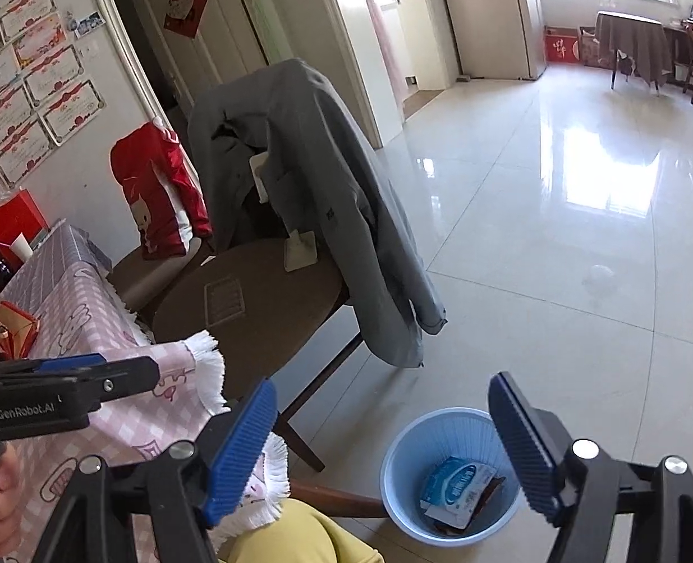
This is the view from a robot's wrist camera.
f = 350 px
Input: Please tell me the depth of the surface at (315, 533) as seen from the camera.
Output: 0.295m.
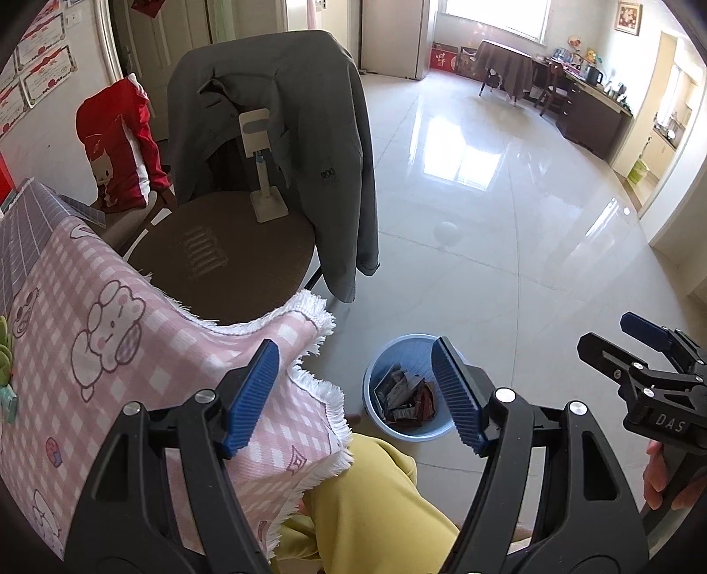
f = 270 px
Input: Please tell me the depth of the surface at (370, 365) as seen from the camera.
Output: 0.559m.
